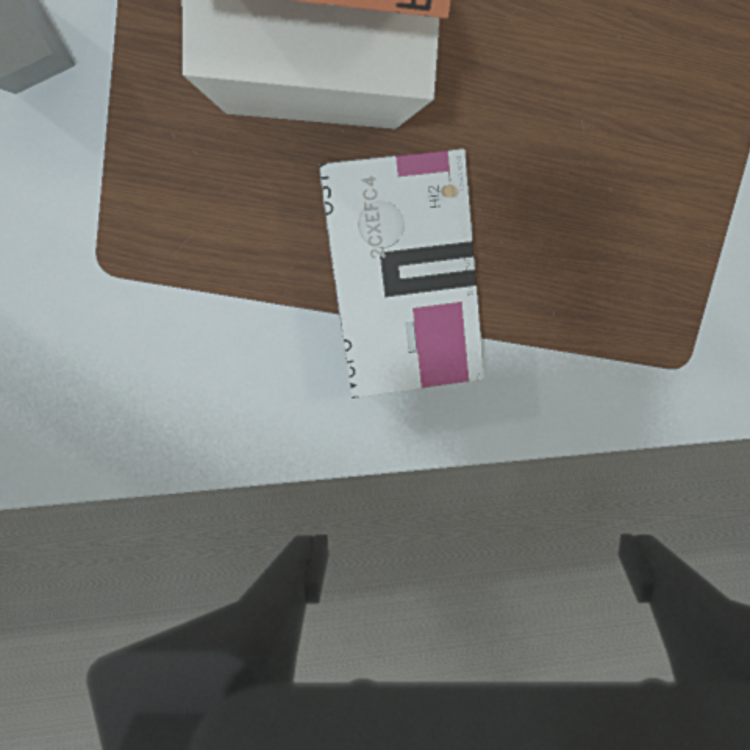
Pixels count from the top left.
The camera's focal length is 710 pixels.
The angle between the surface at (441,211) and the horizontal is 0°.
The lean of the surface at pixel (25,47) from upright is 90°.
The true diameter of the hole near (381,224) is 3cm.
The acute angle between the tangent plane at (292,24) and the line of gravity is 90°.
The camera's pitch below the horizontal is 75°.
